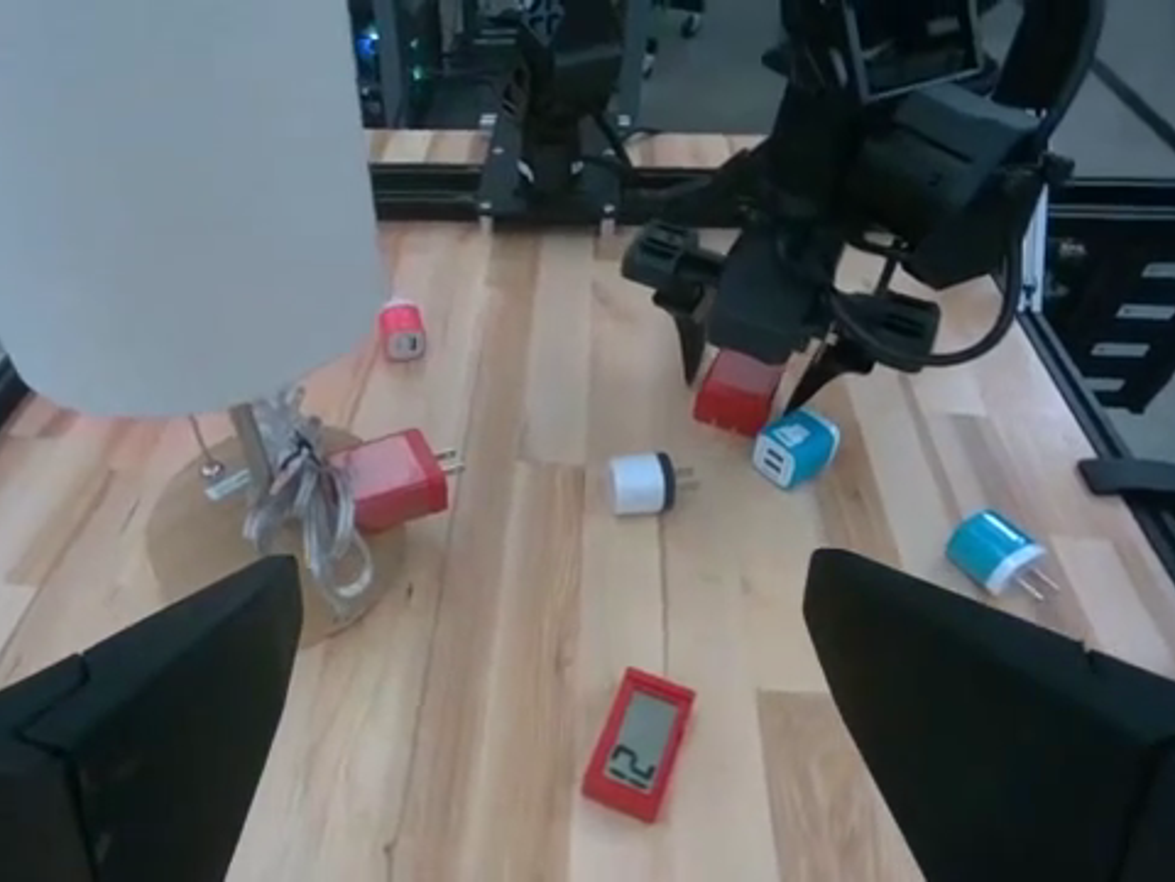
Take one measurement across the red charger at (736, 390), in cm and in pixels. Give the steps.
Actual span ≈ 4.6 cm
Endpoints: (702, 379), (772, 403)
Span in the image = √((772 - 702)² + (403 - 379)²) = 74 px
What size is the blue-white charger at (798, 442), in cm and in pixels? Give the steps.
Actual span ≈ 4.9 cm
Endpoints: (766, 476), (824, 417)
Span in the image = √((824 - 766)² + (476 - 417)²) = 83 px
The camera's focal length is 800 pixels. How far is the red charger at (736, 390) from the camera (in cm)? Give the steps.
Depth = focal length × actual span / span in the image = 800 × 4.6 / 74 = 49.7 cm
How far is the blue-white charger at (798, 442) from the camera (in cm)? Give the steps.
Depth = focal length × actual span / span in the image = 800 × 4.9 / 83 = 47.2 cm
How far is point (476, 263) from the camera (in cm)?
68.5
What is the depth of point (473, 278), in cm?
67.0
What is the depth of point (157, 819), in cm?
7.0
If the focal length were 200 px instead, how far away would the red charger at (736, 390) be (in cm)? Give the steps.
Depth = focal length × actual span / span in the image = 200 × 4.6 / 74 = 12.4 cm
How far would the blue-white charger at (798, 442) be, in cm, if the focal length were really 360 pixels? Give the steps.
Depth = focal length × actual span / span in the image = 360 × 4.9 / 83 = 21.3 cm
